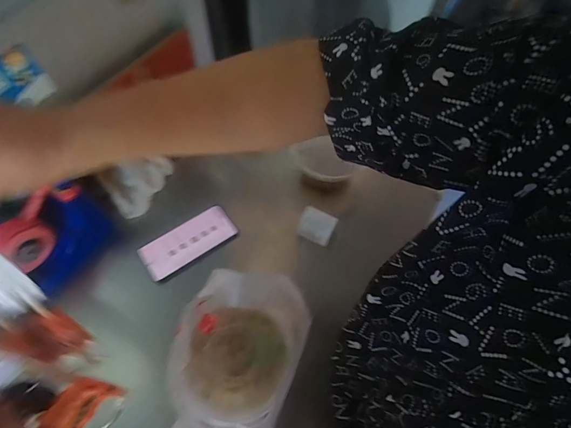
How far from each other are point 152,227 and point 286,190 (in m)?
0.263

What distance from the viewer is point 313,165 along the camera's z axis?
1.877 feet

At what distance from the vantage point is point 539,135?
0.168 m

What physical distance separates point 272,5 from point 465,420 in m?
1.584

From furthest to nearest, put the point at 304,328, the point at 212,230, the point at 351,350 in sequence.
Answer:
1. the point at 212,230
2. the point at 304,328
3. the point at 351,350

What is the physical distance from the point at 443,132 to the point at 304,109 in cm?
9.8

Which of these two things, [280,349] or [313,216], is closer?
[280,349]

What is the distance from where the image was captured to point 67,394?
0.960 feet

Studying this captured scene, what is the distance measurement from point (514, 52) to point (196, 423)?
42.6 cm

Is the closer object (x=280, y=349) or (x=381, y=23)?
(x=280, y=349)

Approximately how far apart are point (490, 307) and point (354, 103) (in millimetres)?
168

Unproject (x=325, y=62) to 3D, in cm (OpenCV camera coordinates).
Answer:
(3.0, -11.5, 26.3)

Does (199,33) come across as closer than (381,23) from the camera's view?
Yes

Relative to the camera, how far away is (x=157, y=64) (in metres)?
0.655

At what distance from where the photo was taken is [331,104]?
0.269 meters

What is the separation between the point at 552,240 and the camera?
0.598ft

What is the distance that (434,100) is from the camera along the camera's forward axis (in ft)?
0.737

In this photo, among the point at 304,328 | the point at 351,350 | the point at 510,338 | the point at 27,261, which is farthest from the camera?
the point at 27,261

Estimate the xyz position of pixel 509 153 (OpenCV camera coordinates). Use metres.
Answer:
(0.117, -0.032, 0.181)

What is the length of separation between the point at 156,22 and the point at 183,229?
387 mm

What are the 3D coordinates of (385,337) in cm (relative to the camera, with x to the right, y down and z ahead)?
(9.1, 11.2, 31.5)

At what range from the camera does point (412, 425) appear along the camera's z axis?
10.23 inches

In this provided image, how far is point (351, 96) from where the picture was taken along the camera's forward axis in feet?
0.851
